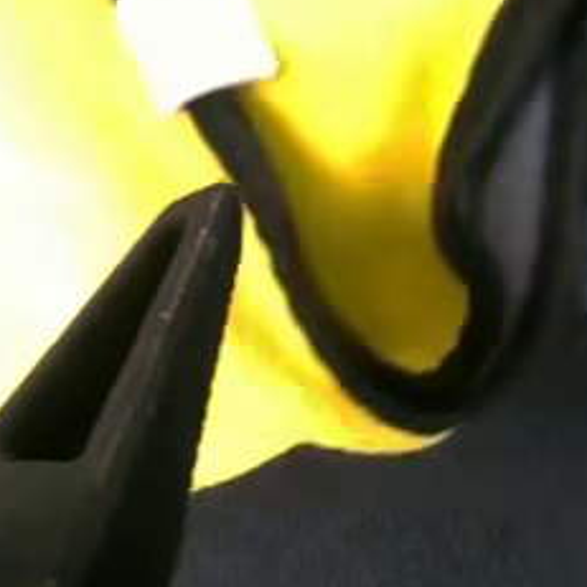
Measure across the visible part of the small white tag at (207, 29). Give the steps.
Real size ≈ 2.4 cm
Opposite edges: (136, 55), (253, 13)
Size in pixels = √((253 − 136)² + (55 − 13)²) = 124 px
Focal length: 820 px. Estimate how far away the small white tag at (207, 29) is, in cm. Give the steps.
Depth = focal length × real size ÷ size in pixels = 820 × 2.4 ÷ 124 = 15.9 cm
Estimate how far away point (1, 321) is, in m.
0.168
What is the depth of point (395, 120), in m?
0.156
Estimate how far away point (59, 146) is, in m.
0.157
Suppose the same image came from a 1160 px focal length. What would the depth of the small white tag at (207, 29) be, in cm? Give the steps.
Depth = focal length × real size ÷ size in pixels = 1160 × 2.4 ÷ 124 = 22.5 cm
